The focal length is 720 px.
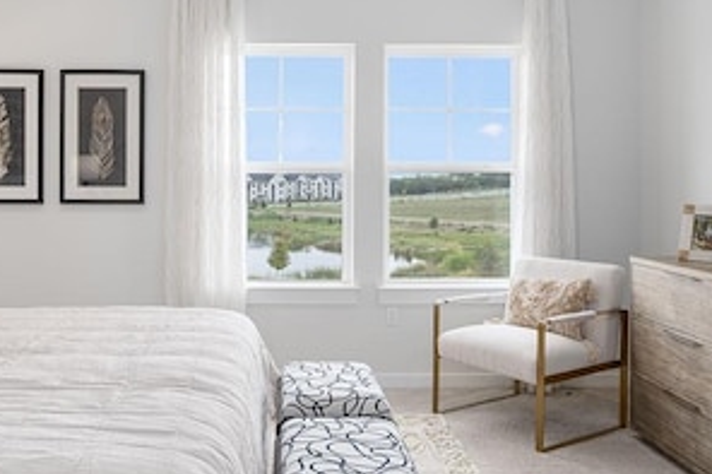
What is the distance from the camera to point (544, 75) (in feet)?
14.6

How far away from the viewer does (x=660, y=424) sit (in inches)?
141

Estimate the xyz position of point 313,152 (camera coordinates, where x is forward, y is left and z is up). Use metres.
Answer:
(4.55, 0.28, 0.54)

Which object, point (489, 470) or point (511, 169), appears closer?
point (489, 470)

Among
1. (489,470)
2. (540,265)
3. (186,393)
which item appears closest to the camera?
(186,393)

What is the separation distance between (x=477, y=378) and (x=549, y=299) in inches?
32.4

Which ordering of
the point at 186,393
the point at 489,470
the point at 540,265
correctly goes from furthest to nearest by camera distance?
the point at 540,265
the point at 489,470
the point at 186,393

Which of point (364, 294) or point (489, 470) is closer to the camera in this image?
point (489, 470)

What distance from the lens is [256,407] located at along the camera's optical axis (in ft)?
7.02

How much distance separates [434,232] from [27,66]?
8.98 feet

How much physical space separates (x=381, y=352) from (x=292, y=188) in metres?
1.17

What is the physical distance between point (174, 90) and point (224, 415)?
296 centimetres

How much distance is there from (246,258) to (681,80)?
2.73m

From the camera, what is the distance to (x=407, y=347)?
4540 mm

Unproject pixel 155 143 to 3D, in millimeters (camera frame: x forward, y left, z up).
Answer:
(4313, 1249, 579)

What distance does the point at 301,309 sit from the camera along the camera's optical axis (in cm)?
447

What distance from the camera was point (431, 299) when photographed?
4.55 metres

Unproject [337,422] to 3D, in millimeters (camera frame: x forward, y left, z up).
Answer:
(2308, 66, -591)

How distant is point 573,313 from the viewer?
12.5 ft

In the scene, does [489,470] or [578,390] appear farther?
[578,390]

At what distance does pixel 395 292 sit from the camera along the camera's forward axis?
4.52 metres

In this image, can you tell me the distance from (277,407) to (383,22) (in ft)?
8.69

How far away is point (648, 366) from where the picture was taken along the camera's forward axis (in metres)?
3.70
